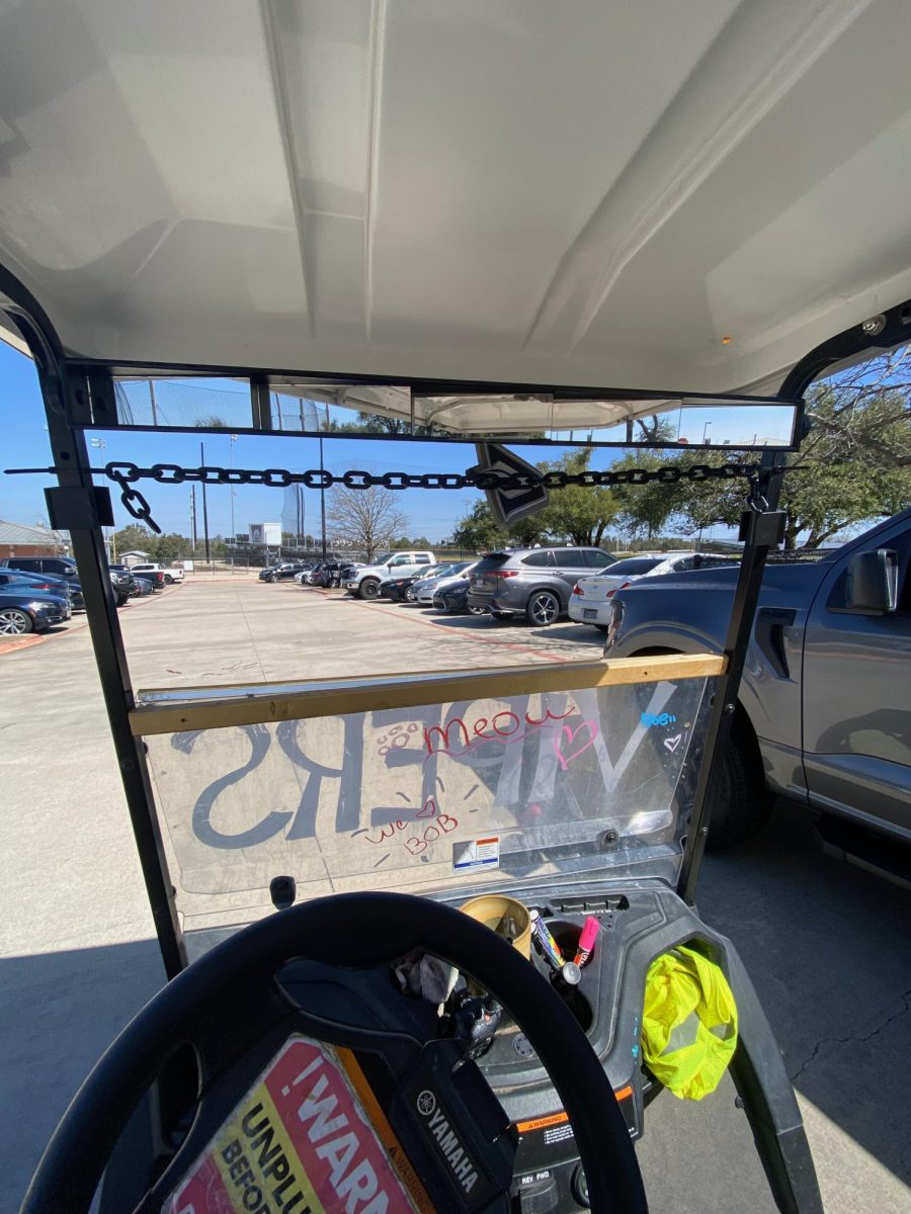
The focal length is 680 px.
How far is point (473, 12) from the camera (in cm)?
59.1
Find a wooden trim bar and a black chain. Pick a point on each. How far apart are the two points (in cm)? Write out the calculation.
Wooden trim bar: pixel (407, 692), depth ≈ 103.6 cm
Black chain: pixel (414, 482), depth ≈ 107.6 cm
Gap across the image ≈ 32.7 cm
Depth gap = 107.6 − 103.6 = 4.0 cm
Total distance = √(gap across the image² + depth gap²) = √(32.7² + 4.0²) = 32.9 cm
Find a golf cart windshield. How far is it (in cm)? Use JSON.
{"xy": [425, 783], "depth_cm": 115.5}
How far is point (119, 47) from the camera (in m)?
0.602
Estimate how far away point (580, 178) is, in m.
0.755
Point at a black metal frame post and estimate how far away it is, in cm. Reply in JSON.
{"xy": [735, 655], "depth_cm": 124.8}
